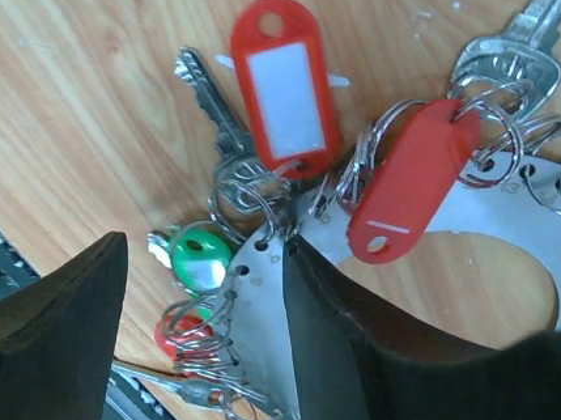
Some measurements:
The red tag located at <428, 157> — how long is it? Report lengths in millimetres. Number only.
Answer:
48
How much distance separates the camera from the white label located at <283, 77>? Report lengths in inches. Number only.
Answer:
5
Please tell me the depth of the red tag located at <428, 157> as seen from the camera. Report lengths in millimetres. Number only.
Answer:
125
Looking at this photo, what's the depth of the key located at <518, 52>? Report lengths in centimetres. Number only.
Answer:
12
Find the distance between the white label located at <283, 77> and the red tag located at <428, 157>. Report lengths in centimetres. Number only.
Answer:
4
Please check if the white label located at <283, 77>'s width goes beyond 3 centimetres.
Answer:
nope
